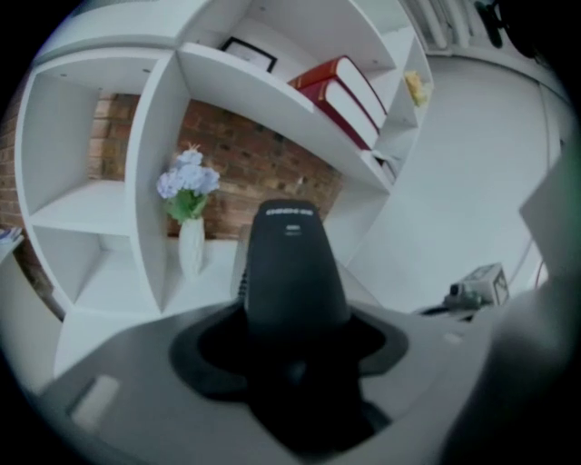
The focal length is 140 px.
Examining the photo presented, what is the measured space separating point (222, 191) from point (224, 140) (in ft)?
0.57

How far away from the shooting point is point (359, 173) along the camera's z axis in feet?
1.48

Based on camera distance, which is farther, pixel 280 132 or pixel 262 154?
pixel 262 154

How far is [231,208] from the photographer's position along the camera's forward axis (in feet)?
1.67

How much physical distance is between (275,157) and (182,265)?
19.18 inches

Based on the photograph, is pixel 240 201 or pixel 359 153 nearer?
pixel 359 153

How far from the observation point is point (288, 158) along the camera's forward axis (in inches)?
19.90

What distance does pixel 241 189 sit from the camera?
0.49m

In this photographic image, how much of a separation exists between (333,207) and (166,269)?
761mm

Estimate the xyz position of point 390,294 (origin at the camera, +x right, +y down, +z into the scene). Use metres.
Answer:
(0.442, 0.274, 0.507)

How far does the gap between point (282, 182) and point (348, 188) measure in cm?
32.8

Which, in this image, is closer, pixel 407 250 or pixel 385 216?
pixel 407 250

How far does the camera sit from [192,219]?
0.30 metres

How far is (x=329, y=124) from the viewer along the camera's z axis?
0.679ft

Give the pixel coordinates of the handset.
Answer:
(293, 262)

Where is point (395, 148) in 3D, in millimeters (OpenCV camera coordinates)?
(431, -358, 437)

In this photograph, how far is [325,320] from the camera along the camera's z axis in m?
0.07

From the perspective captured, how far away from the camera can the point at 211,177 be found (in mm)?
258
